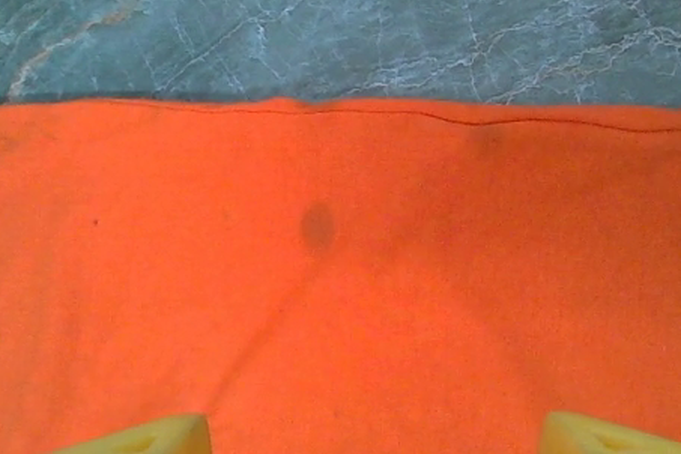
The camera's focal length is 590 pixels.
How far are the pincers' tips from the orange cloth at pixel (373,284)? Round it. 10 cm
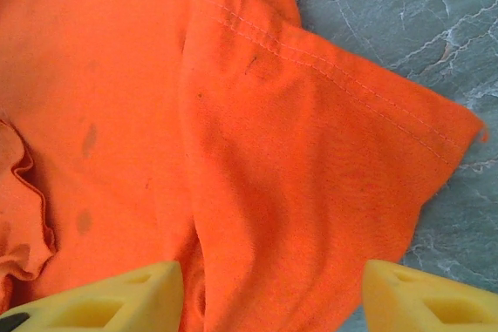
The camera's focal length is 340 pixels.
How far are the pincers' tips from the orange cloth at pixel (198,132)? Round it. 7 cm
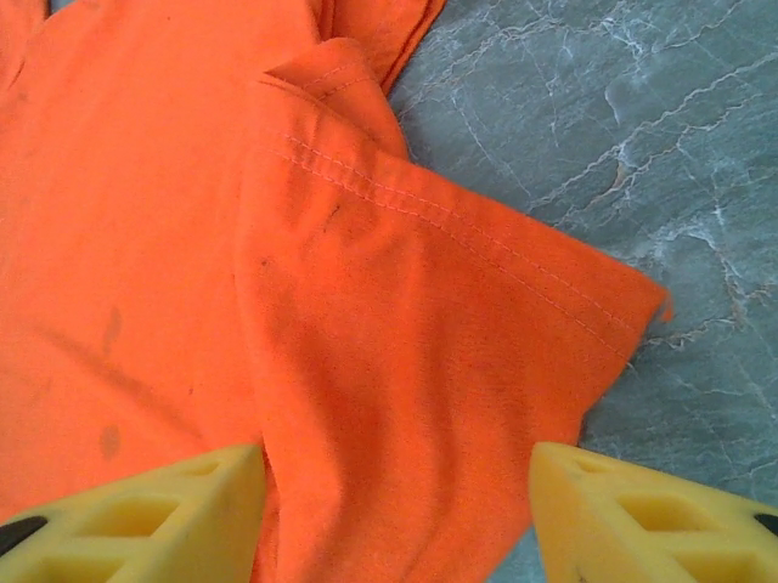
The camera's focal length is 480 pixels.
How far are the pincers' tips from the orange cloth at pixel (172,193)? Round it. 20 cm
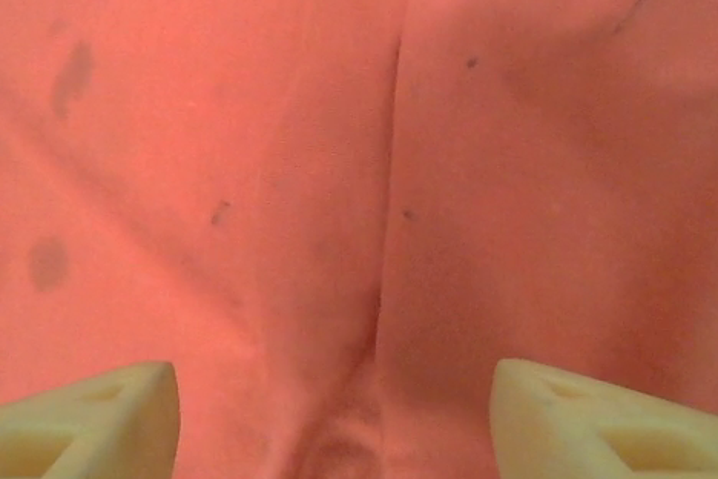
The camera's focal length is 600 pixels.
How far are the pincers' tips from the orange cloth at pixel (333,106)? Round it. 7 cm
